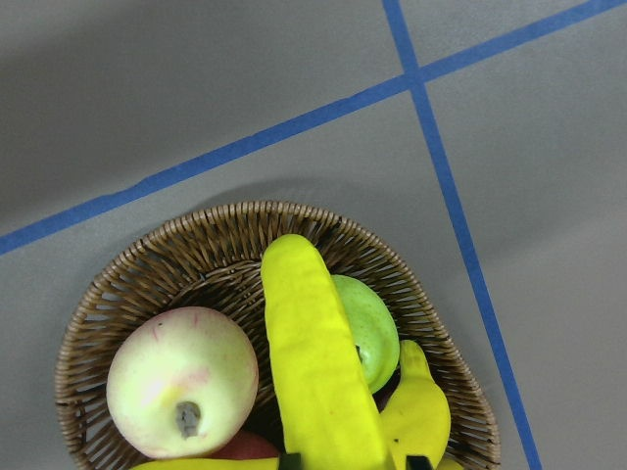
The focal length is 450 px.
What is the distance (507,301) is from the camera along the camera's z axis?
33.1 cm

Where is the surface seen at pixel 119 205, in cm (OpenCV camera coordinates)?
(-12.0, -1.8, 27.9)

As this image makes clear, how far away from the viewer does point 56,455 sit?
1.007 feet

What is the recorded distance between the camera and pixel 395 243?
0.310 meters

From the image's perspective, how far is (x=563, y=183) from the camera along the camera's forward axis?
31.7 cm

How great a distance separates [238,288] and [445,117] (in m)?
0.175

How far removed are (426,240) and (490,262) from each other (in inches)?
2.03

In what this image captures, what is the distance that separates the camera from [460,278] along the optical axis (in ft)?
1.057

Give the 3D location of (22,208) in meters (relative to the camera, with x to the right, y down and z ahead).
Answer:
(-0.176, -0.015, 0.271)

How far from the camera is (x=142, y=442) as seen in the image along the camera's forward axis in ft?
0.752

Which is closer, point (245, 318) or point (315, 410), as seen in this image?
point (315, 410)

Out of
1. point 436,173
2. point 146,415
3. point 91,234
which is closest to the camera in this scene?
point 146,415

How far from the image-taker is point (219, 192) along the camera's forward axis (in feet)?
0.939

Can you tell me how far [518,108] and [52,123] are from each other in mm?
292

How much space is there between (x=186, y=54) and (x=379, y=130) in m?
0.126

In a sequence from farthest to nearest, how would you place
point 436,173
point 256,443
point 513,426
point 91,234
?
point 513,426
point 436,173
point 91,234
point 256,443

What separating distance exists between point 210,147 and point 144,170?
0.139 ft

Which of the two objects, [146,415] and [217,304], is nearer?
[146,415]

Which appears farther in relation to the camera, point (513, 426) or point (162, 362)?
point (513, 426)

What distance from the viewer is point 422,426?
0.237 meters

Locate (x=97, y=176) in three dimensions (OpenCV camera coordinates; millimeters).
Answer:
(-131, -34, 274)

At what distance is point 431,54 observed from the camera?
11.23 inches

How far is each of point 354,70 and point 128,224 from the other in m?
0.170
